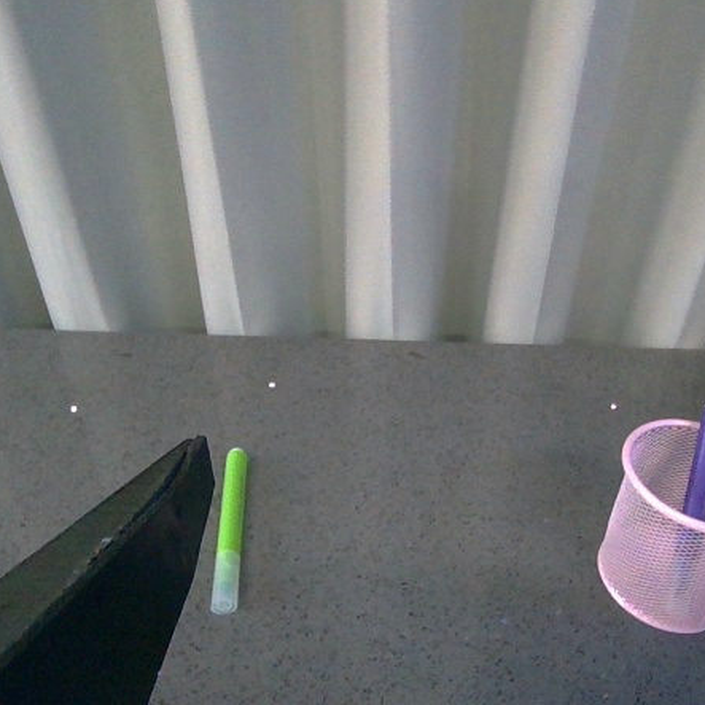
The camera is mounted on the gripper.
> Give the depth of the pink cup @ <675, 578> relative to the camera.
Maybe 36.0 cm.
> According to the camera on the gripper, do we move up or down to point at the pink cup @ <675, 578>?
The gripper should go down.
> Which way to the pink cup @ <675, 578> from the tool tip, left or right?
It's right for the pink cup @ <675, 578>.
